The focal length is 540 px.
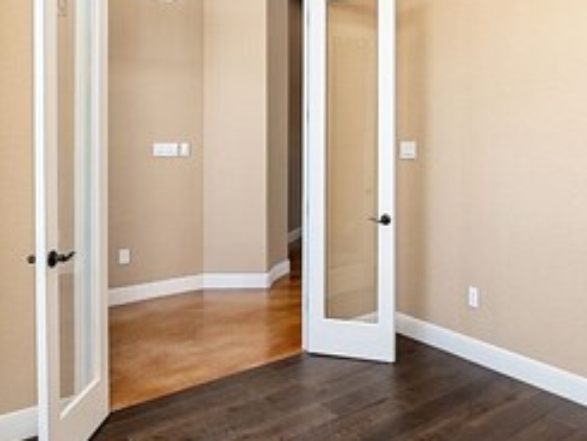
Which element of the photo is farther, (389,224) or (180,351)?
(180,351)

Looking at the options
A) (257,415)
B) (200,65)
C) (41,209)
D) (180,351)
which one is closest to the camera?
(41,209)

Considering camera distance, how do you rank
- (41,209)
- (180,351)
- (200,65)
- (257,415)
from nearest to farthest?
(41,209)
(257,415)
(180,351)
(200,65)

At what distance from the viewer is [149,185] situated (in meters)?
5.34

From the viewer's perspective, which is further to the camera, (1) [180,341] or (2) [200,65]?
(2) [200,65]

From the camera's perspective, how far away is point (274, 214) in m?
5.59

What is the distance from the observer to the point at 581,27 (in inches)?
94.9

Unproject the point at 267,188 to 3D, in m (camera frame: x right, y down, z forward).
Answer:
(-0.15, -0.34, 5.39)

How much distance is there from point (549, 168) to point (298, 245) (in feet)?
13.9

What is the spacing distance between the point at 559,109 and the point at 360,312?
185 centimetres

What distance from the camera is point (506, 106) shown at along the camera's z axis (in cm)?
291

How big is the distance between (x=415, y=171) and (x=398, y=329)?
3.75ft

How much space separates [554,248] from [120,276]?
3764 mm

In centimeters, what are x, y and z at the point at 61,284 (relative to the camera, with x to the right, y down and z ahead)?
(-92, 24, 283)

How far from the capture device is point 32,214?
3.02 metres

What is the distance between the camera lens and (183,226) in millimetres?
5494

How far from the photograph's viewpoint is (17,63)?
9.50 feet

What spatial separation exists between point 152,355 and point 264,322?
83 cm

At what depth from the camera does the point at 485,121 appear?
3065 mm

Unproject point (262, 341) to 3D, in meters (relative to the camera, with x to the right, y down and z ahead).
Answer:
(-0.12, 0.79, 4.10)

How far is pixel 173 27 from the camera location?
5.17 meters

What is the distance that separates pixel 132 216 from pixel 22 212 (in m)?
2.30

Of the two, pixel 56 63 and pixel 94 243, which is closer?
pixel 56 63
